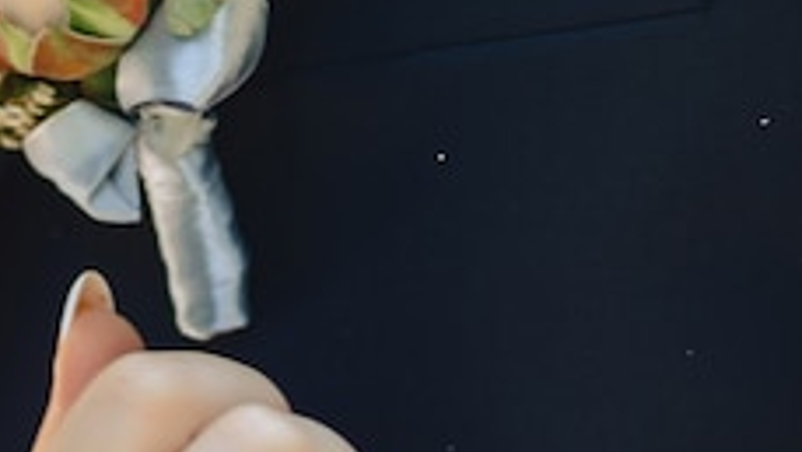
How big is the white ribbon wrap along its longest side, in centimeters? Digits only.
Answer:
6.7
